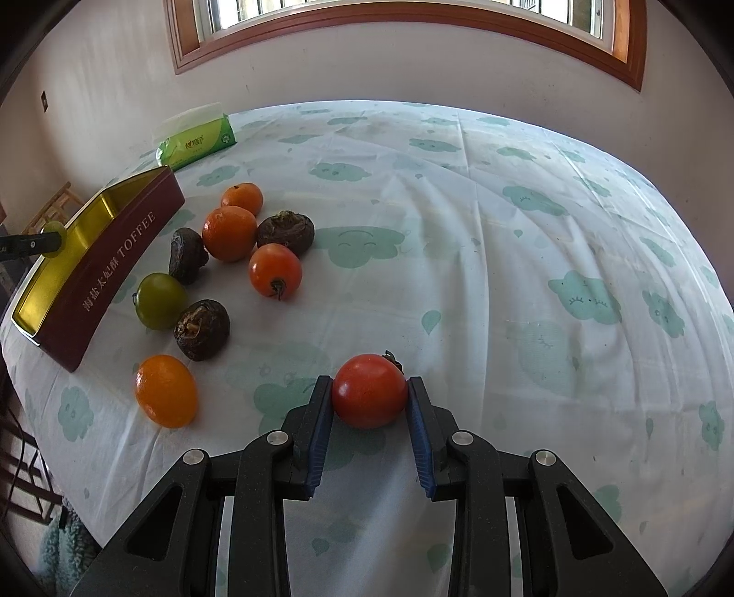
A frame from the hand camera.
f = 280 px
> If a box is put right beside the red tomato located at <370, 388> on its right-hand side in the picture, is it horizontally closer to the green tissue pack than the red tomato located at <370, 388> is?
no
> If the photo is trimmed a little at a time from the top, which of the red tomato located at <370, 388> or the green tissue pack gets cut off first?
the green tissue pack
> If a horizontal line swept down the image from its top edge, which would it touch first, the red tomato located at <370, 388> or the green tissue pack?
the green tissue pack
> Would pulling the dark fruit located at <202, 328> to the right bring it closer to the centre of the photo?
yes
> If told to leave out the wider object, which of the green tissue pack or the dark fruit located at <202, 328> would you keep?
the dark fruit
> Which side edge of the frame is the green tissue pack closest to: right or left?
left
